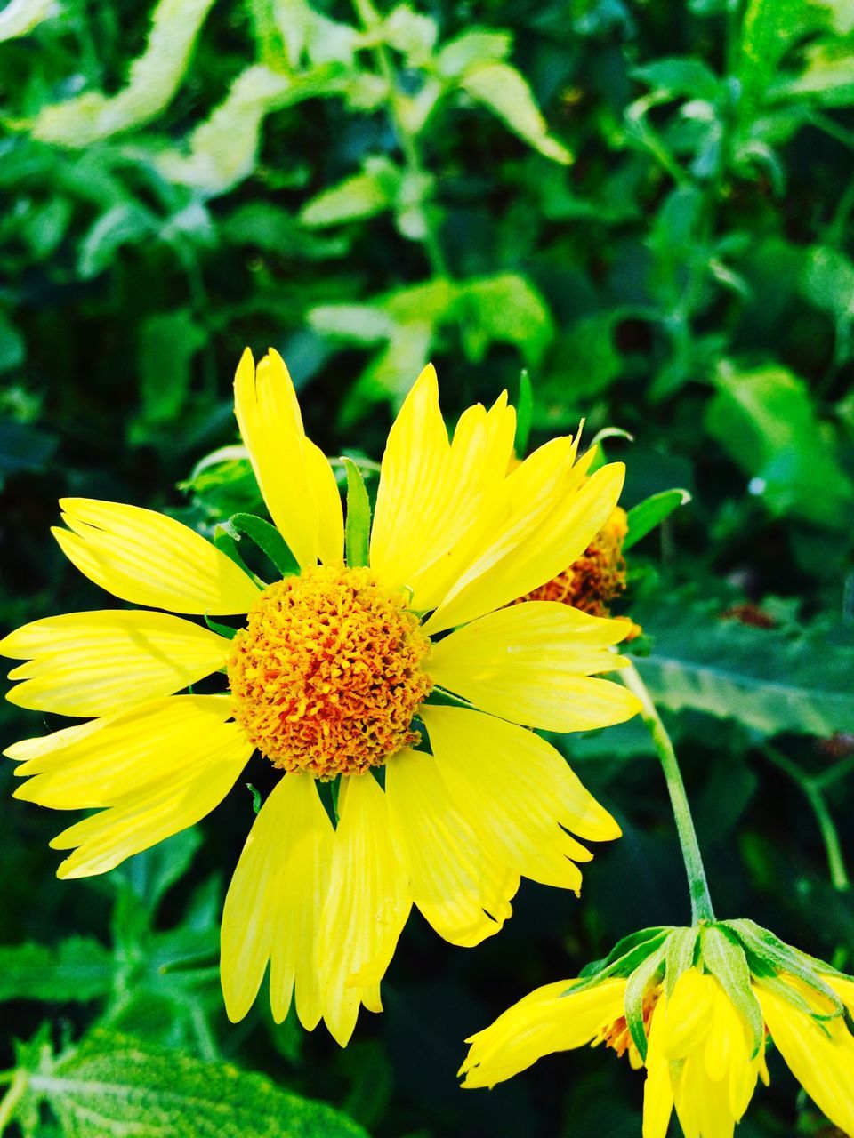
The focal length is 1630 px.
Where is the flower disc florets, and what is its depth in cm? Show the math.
Location: (328, 673)
Endpoints: (312, 773), (346, 570)
Size in the image = √((346 - 312)² + (773 - 570)²) = 206 px
Real size ≈ 1.7 cm
Distance = focal length × real size / size in the image = 1630 × 1.7 / 206 = 13.5 cm
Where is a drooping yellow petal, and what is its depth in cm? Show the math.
Location: (361, 906)
Endpoints: (342, 1045), (370, 776)
Size in the image = √((370 - 342)² + (1045 - 776)²) = 270 px
Real size ≈ 2.2 cm
Distance = focal length × real size / size in the image = 1630 × 2.2 / 270 = 13.3 cm
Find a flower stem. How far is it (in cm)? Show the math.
Location: (676, 797)
Endpoints: (631, 663), (711, 921)
Size in the image = √((711 - 631)² + (921 - 663)²) = 270 px
Real size ≈ 2.1 cm
Distance = focal length × real size / size in the image = 1630 × 2.1 / 270 = 12.7 cm
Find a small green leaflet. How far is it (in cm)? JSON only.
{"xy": [733, 976], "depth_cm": 11.7}
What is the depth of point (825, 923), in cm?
16.4
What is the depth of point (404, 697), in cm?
13.3
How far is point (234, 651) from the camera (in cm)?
13.6
